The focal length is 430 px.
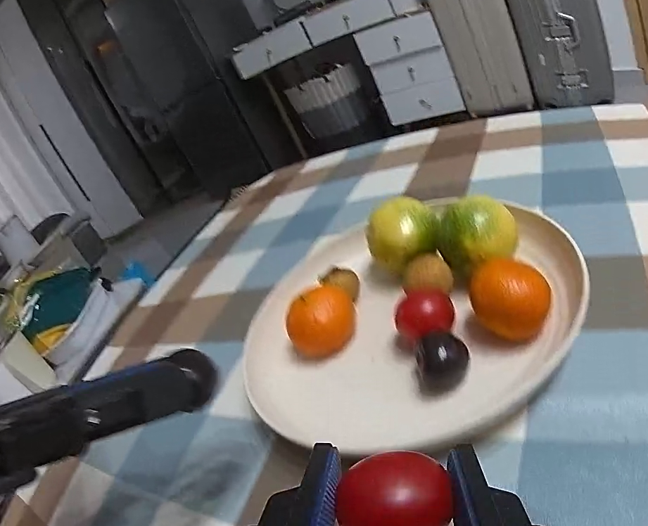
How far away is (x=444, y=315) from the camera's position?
0.21 m

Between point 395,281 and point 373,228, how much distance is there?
39 mm

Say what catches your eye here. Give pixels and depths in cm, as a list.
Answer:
- smooth red oval tomato [394,501]: 9.3 cm

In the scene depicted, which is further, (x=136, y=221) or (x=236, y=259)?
(x=136, y=221)

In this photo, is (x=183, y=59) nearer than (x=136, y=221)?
Yes

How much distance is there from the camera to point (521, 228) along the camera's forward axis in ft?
0.83

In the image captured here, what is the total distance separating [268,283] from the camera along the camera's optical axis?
1.239 feet

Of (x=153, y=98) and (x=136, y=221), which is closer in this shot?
(x=153, y=98)

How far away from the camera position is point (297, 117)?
2.41 m

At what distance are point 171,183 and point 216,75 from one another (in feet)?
3.92

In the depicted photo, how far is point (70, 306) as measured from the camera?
811 millimetres

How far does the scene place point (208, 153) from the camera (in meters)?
2.58

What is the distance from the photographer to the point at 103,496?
252mm

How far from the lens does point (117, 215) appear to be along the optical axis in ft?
11.23

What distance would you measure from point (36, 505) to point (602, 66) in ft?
7.50

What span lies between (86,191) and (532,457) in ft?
12.69

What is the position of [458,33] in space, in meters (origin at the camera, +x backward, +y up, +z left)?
(-1.758, 1.109, -0.564)

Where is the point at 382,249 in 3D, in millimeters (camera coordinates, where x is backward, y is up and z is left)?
(-268, 8, -36)
